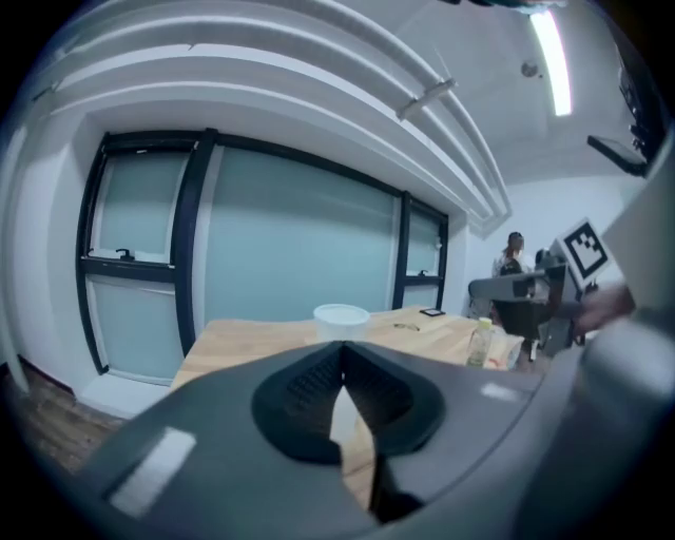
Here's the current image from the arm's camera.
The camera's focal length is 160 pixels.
Identify the one closer to the camera: the spot at <372, 299> or the spot at <436, 263>. the spot at <372, 299>
Identify the one closer to the camera: the spot at <379, 321> or the spot at <375, 339>. the spot at <375, 339>
Identify the one closer to the camera: the spot at <341, 302> or the spot at <392, 253>. the spot at <341, 302>
Estimate how far from the lens the spot at <283, 156> is. approximately 0.97 metres
